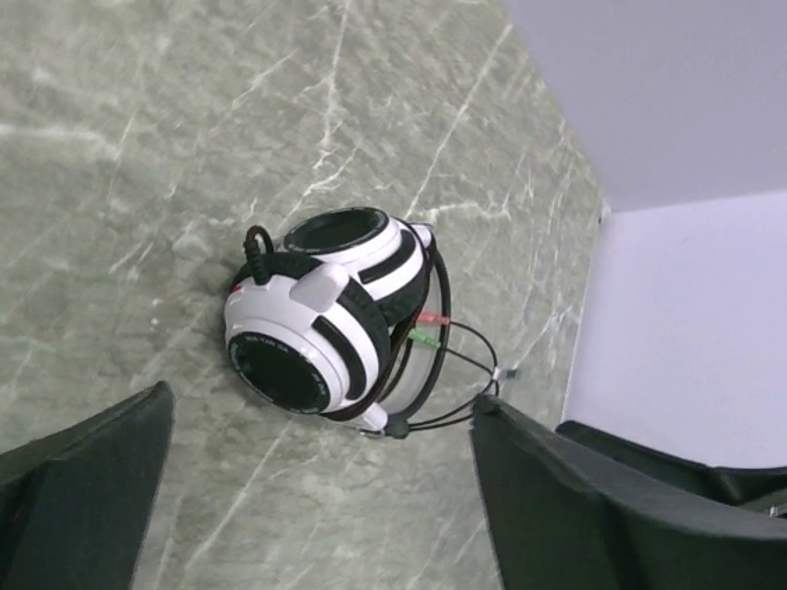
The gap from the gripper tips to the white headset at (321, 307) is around 0.137 m.
